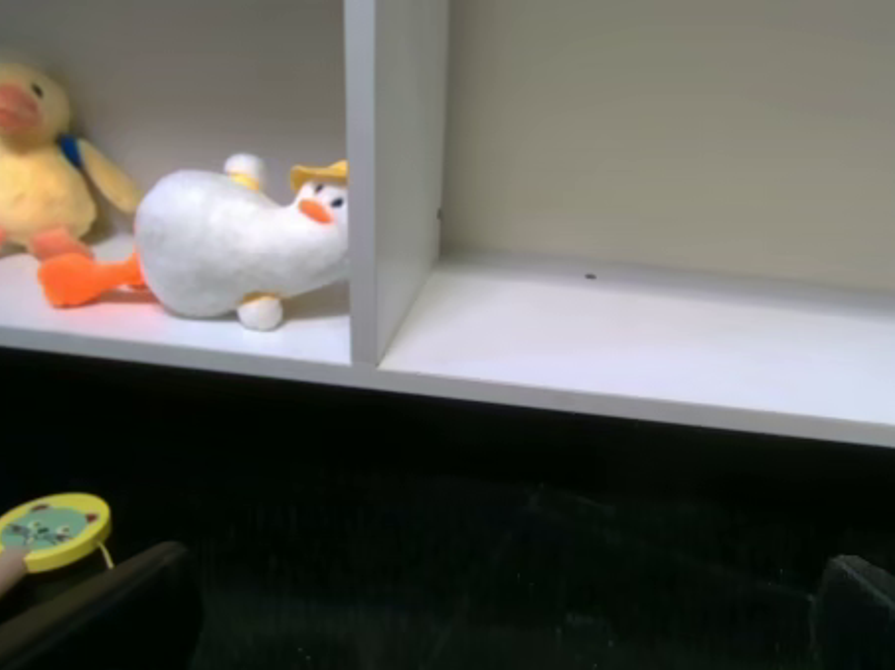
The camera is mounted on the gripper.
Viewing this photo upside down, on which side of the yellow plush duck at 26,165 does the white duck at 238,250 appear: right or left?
left
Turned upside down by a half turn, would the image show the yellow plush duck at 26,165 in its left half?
no
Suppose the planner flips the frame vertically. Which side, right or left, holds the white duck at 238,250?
left
